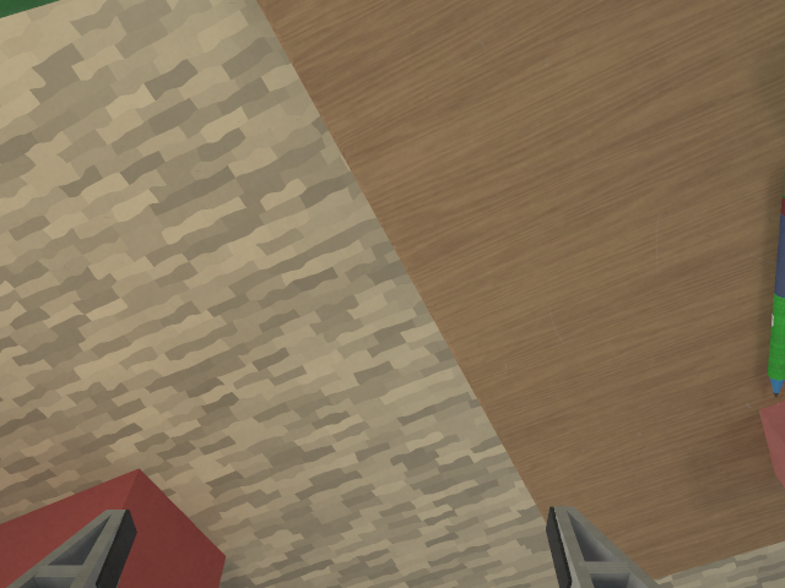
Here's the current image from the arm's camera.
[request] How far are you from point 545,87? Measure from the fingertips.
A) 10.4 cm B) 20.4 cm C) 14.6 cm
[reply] B) 20.4 cm
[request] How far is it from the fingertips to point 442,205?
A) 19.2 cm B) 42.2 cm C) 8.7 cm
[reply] A) 19.2 cm
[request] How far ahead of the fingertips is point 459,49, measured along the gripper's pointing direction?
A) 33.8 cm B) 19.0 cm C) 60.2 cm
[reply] B) 19.0 cm
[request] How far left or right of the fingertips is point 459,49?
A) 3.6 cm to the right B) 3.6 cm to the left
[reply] A) 3.6 cm to the right
